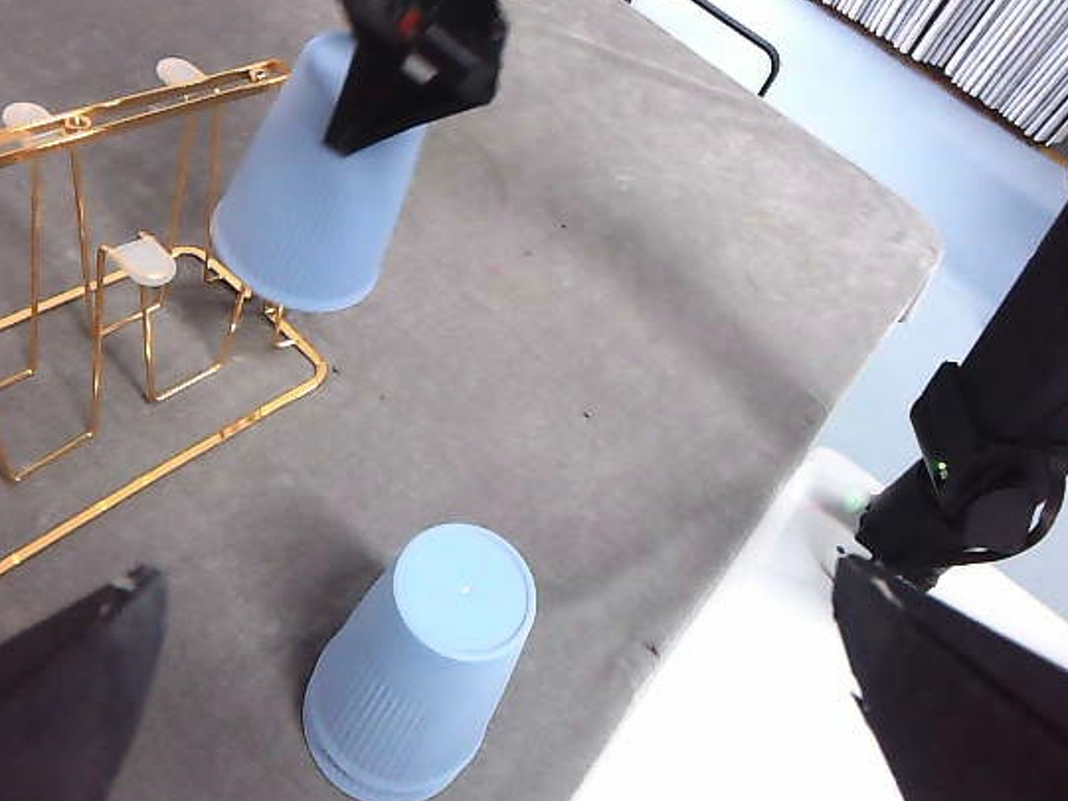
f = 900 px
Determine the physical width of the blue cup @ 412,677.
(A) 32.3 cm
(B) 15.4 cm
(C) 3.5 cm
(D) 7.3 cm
(D) 7.3 cm
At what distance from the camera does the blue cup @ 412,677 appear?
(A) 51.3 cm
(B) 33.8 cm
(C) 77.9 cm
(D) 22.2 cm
(B) 33.8 cm
